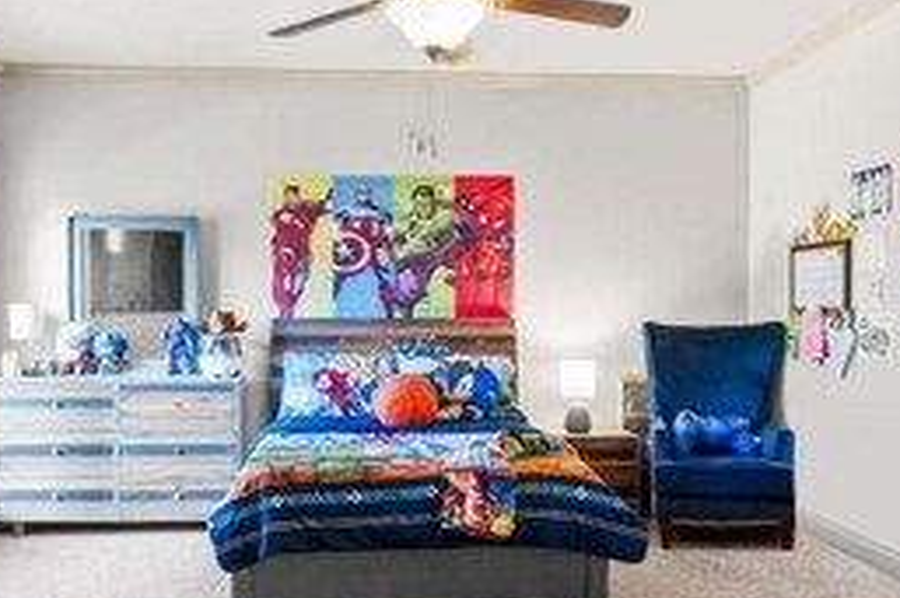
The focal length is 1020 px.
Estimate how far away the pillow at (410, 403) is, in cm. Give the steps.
Endpoints: (371, 400), (441, 400)
Physical span ≈ 35.5 cm
Span in the image = 441 − 371 = 70 px
Depth = focal length × physical span ÷ span in the image = 1020 × 35.5 ÷ 70 = 517.3 cm
